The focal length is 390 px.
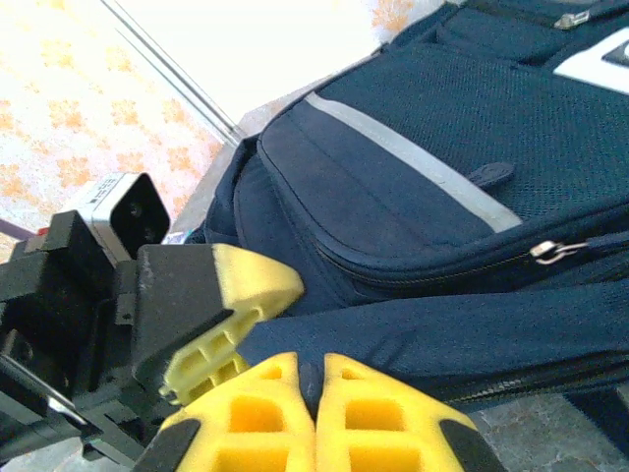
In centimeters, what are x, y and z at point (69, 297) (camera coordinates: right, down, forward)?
(-8.9, 2.3, 13.7)

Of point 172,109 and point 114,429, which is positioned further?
point 172,109

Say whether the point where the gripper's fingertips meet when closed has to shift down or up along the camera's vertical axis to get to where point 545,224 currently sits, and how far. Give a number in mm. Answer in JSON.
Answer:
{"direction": "up", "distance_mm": 38}

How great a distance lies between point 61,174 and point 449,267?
2.168 ft

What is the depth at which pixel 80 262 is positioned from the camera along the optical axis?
0.471 feet

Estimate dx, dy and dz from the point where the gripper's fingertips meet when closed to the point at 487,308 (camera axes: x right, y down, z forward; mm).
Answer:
(48, -13, 17)

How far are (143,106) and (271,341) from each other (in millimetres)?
703

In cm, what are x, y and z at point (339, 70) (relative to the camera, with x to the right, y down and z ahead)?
(3.3, -25.7, 60.7)

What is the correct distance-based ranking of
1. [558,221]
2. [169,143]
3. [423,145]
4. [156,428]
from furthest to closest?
[169,143] → [423,145] → [156,428] → [558,221]

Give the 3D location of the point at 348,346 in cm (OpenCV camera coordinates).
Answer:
(0.9, 3.4, 11.5)

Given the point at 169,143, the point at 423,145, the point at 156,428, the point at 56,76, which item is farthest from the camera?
the point at 169,143

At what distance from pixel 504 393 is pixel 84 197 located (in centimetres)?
20.7

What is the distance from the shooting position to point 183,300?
0.142m

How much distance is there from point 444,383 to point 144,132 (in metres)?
0.731

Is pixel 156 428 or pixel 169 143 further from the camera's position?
pixel 169 143

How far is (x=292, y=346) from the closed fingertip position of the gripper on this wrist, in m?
0.033

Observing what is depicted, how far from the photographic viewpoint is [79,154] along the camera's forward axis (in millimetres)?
622

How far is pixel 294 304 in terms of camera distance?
0.165m

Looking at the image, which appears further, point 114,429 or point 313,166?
point 313,166

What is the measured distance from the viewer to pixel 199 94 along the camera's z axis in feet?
2.505

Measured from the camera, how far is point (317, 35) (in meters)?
0.573

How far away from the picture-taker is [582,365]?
10.2 centimetres

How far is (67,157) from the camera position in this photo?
60.9cm

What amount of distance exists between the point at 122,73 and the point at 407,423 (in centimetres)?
78.2

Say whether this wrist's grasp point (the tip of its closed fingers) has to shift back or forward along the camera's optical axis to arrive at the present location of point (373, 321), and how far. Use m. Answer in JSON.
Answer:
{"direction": "forward", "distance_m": 0.026}

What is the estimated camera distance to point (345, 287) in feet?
0.505

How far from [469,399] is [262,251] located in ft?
0.405
